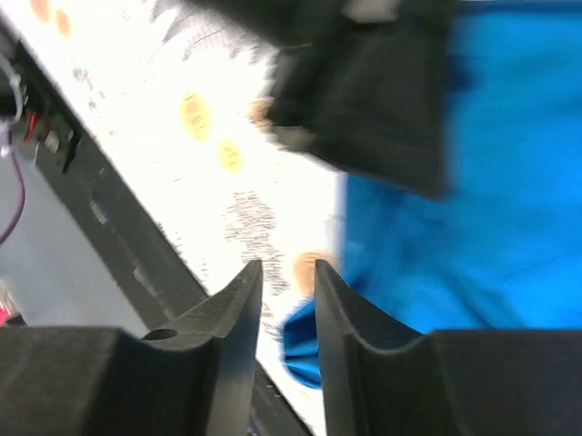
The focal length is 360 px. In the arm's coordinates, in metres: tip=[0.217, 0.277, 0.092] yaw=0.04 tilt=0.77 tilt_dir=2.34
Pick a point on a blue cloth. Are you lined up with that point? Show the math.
Blue cloth: pixel (487, 258)
Going straight down, the gripper lands at: (350, 227)
Gap right in the image ≈ 0.069 m
Gap up in the image ≈ -0.008 m
Image right, in the arm's axes = (cos(yaw), sin(yaw)) = (cos(0.04), sin(0.04)) = (0.999, 0.040)
Image up, in the arm's axes = (-sin(yaw), cos(yaw)) = (-0.040, 0.999)
Move = gap right · image right + gap up · image up = 0.069 · (0.999, 0.040) + (-0.008) · (-0.040, 0.999) = (0.069, -0.005) m
Goal = tip + move = (0.217, 0.277) + (0.069, -0.005) = (0.286, 0.272) m
Length of the move = √(0.069² + (-0.005)²) = 0.069 m
Lined up (within 0.02 m)? 0.069 ≥ 0.02, so no
